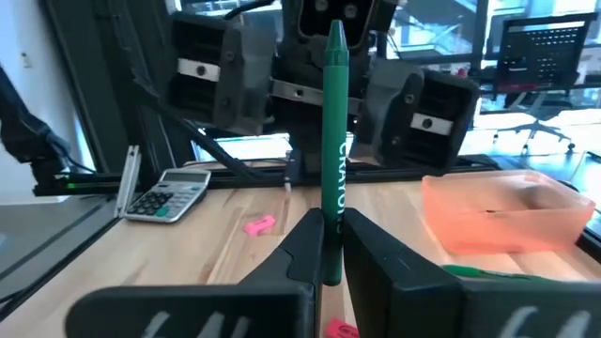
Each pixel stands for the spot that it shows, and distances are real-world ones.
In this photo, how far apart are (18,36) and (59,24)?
1.023 feet

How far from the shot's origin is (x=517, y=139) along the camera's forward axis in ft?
10.31

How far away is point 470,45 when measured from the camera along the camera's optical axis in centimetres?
315.2

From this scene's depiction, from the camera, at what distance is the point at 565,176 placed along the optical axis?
2.48 meters

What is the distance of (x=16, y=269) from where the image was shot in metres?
1.71

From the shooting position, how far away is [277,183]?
642 millimetres

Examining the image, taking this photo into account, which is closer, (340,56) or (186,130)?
(340,56)

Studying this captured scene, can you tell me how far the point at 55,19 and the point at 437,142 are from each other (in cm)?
323.4

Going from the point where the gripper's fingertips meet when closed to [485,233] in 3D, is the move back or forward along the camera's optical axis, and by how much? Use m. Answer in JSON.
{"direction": "forward", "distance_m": 0.284}

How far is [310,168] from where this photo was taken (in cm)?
64.5

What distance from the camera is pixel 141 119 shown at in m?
0.60

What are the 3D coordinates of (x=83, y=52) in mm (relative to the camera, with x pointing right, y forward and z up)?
(-1792, 2413, 943)

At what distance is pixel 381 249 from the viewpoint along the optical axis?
0.07 meters

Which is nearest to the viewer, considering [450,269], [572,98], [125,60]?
[450,269]

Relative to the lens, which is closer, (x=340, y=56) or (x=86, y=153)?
(x=340, y=56)

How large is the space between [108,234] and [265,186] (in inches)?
11.56

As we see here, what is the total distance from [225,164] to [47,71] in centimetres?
288.1

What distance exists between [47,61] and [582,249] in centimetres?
347.9

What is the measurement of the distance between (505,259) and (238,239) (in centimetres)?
37.4

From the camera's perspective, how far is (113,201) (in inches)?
24.13

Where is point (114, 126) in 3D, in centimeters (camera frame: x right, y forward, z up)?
(-164.2, 257.6, 36.9)

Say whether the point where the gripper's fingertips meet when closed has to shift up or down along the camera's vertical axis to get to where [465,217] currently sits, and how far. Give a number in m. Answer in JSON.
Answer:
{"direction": "down", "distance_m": 0.044}

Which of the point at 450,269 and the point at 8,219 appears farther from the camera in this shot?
the point at 8,219

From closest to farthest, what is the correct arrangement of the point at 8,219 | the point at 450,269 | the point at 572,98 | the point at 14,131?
the point at 450,269
the point at 14,131
the point at 8,219
the point at 572,98

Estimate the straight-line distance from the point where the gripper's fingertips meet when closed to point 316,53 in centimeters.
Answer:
10.3

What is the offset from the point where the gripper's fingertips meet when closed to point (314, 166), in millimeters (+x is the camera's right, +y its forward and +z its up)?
(7, 532, 24)

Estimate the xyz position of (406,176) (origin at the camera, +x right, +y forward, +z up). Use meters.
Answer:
(0.208, 0.630, -0.014)
